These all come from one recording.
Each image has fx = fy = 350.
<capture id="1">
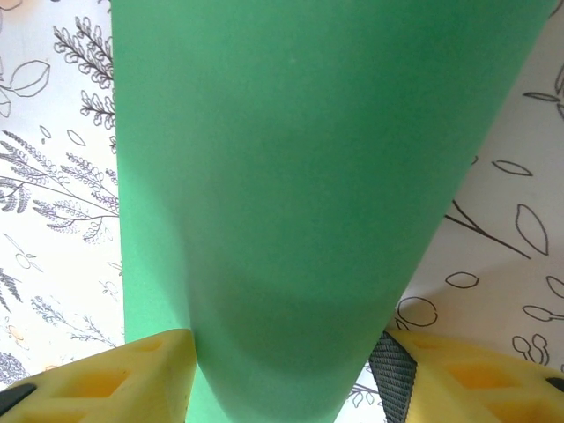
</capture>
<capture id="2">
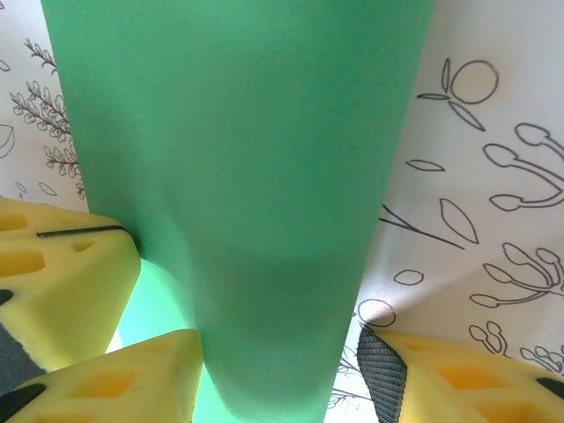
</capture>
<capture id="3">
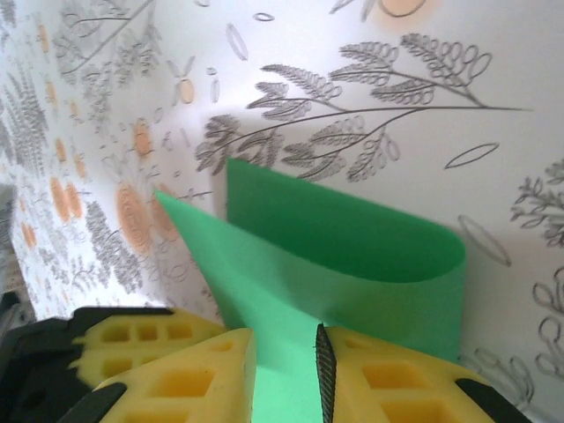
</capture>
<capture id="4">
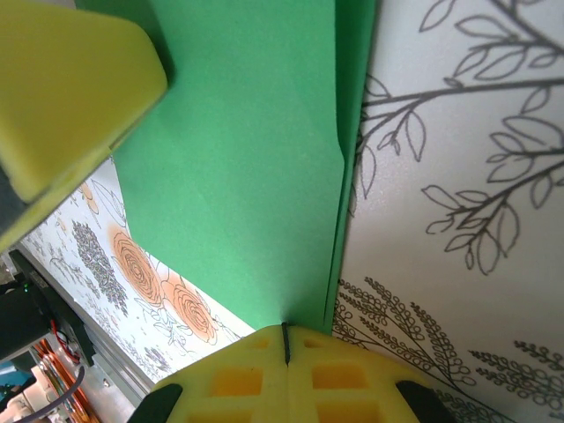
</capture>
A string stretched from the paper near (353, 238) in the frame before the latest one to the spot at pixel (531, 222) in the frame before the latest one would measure 43 mm.
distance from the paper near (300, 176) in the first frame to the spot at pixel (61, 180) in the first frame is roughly 91 mm
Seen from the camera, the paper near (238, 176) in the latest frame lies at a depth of 78 mm.
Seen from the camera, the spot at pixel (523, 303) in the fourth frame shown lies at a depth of 49 mm.
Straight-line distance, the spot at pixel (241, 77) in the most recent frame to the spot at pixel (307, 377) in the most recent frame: 58 mm.
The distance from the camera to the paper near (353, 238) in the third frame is 98 mm.
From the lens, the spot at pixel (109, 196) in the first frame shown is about 108 mm away.
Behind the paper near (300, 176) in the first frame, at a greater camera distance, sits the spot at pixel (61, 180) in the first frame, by 48 mm.
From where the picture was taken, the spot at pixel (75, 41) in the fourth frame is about 62 mm away.
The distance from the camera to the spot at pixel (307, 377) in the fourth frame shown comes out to 65 mm.
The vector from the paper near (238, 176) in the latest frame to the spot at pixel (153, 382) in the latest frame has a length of 213 mm.
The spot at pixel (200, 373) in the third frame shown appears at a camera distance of 70 mm.
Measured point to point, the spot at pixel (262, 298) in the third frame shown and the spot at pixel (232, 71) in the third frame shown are 83 mm apart.
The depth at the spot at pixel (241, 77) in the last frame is 65 mm.
